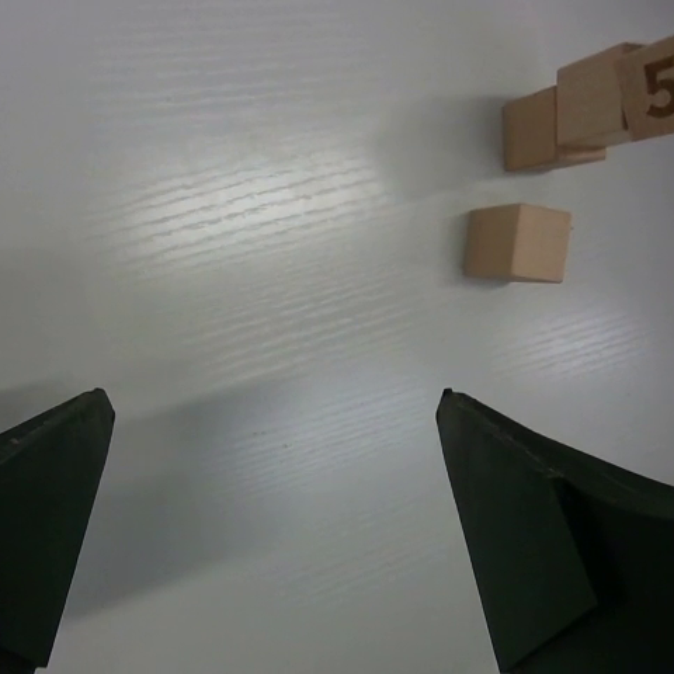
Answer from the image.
Operator: Quick one: fingertip distance to the small wood cube seen at column 517, row 239? Reply in plain English.
Robot: Approximately 13.3 centimetres.
Operator: How far ahead of the fingertips, along the approach axis, is the wood block seen at column 673, row 94? Reply in plain English.
Robot: About 9.2 centimetres.
Operator: I need to center on the wood block seen at column 673, row 94. Shift left or right? Reply in plain English.
Robot: For the wood block seen at column 673, row 94, it's right.
